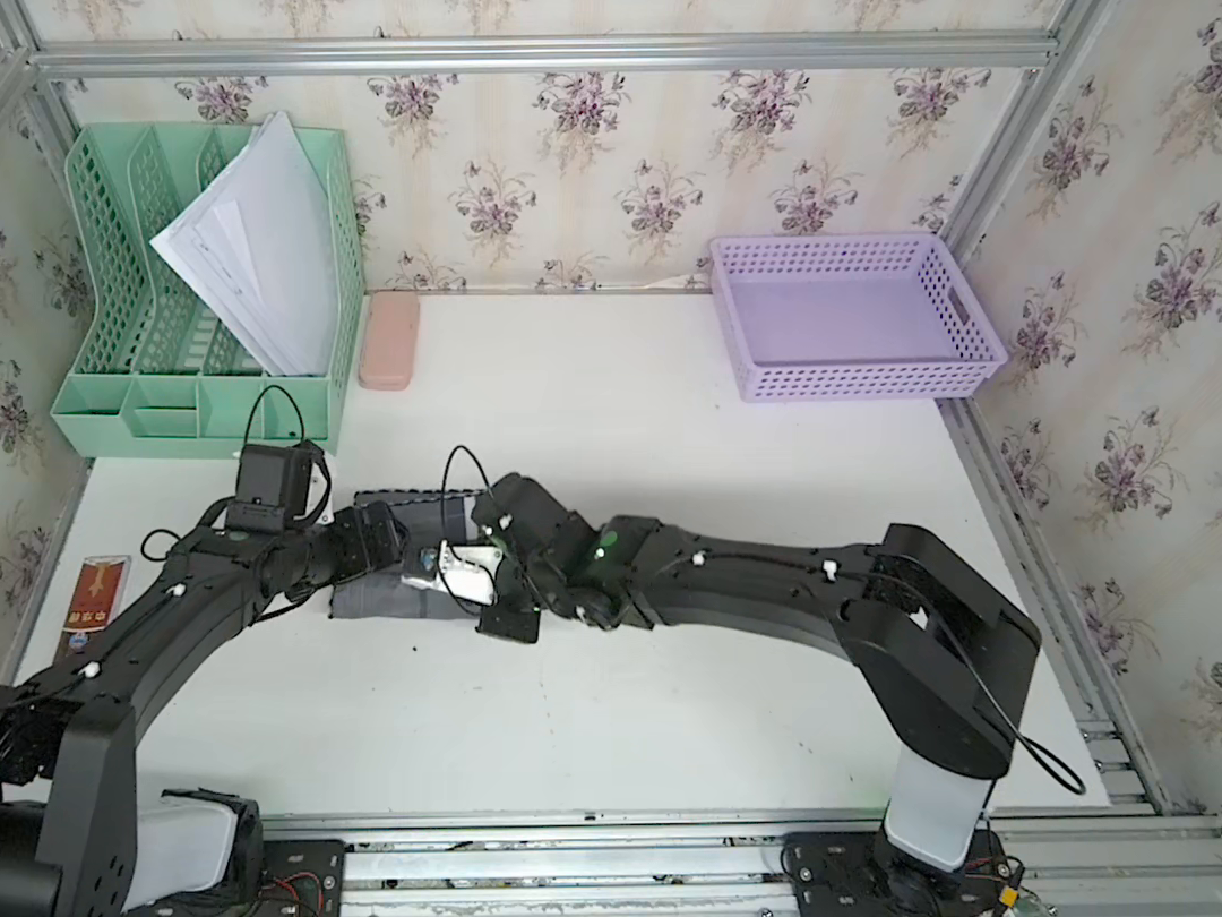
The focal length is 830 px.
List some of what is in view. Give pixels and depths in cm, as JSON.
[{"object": "green mesh file organizer", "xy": [158, 370], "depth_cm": 109.1}, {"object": "white paper sheets", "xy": [258, 242], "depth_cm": 96.6}, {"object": "purple plastic basket", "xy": [881, 313], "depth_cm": 119.8}, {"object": "pink eraser block", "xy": [389, 331], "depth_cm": 118.1}]
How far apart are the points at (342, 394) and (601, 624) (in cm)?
56.5
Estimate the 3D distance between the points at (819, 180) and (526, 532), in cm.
74.6
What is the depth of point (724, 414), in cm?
110.1
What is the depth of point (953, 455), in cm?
105.9
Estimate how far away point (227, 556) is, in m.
0.62
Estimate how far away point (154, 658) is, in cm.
50.2
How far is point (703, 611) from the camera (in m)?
0.59
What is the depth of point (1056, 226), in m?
1.01
